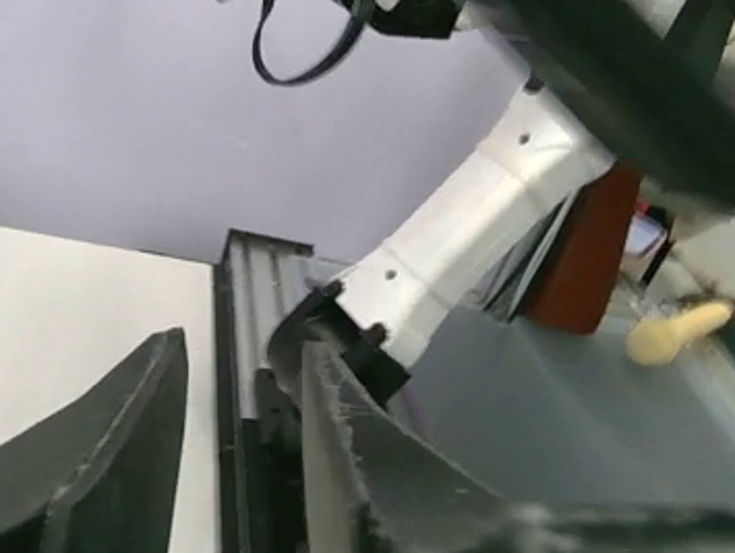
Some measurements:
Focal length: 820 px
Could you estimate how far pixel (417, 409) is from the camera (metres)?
0.724 m

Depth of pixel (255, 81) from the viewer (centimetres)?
75.6 cm

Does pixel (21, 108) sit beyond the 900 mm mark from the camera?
No

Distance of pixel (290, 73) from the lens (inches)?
29.9 in

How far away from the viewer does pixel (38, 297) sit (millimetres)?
664 mm

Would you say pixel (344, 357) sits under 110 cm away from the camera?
Yes

